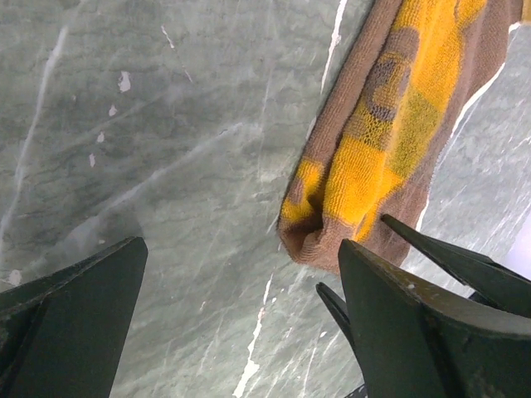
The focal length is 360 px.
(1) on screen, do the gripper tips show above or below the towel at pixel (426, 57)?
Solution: below
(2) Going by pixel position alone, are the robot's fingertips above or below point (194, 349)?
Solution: above
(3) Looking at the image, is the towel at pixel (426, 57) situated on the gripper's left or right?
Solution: right
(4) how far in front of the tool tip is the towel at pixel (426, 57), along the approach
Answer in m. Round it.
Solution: 0.10m
